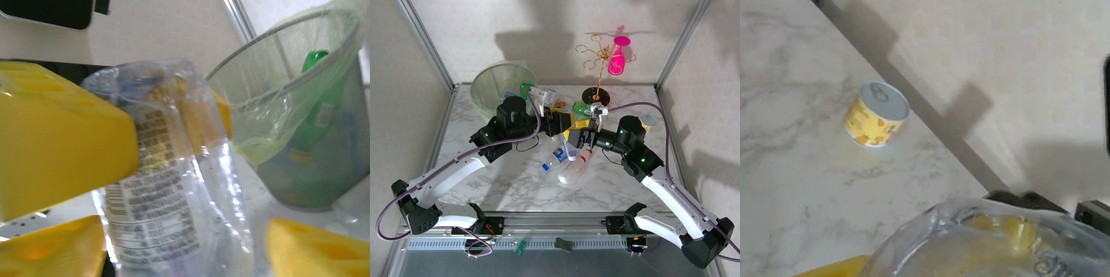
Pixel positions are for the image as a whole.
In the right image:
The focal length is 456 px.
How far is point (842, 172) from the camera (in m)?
0.586
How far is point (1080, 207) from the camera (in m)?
0.186
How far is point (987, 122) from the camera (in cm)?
76.3
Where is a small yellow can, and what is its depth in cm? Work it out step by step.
Position in the image: (877, 115)
Endpoints: (860, 144), (893, 87)
Apparent size = √((893 − 860)² + (144 − 87)²) = 66 px
Actual size ≈ 9.2 cm
Depth = focal length × actual size / apparent size = 456 × 9.2 / 66 = 63.6 cm
